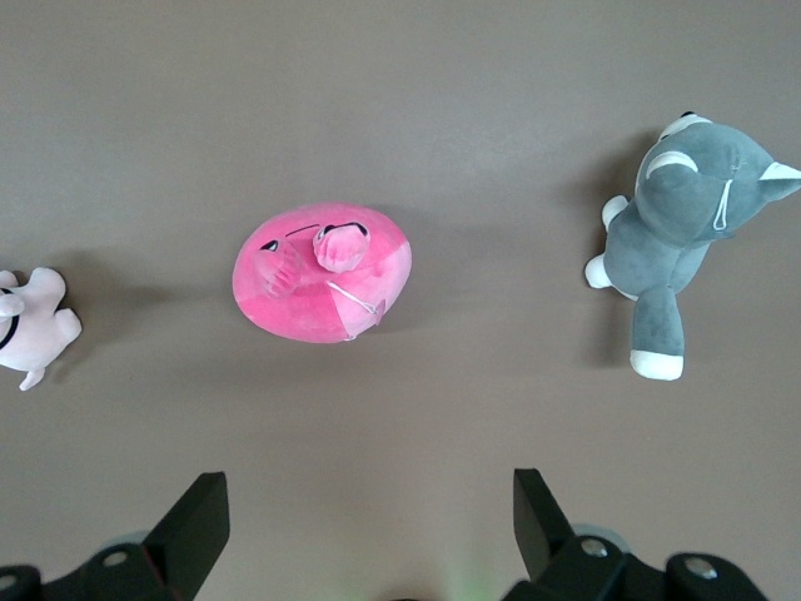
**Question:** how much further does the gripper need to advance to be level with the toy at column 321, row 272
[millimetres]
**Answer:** 289 millimeters

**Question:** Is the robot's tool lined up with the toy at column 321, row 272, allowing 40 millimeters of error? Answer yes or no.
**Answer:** no

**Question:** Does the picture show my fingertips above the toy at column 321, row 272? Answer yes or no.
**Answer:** no

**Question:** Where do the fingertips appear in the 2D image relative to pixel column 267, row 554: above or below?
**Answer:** above

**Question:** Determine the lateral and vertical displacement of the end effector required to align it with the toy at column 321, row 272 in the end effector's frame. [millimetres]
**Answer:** left by 62 millimeters, then up by 54 millimeters

